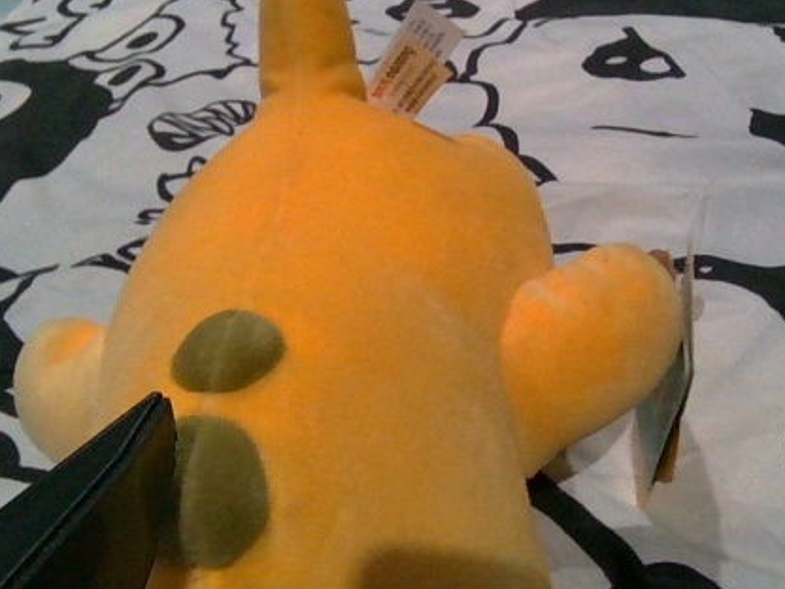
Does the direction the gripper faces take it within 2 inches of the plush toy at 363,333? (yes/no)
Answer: Yes.
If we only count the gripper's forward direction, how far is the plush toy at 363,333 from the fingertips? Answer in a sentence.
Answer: In the gripper's forward direction, the gap from the tips to the plush toy at 363,333 measures 1.6 inches.
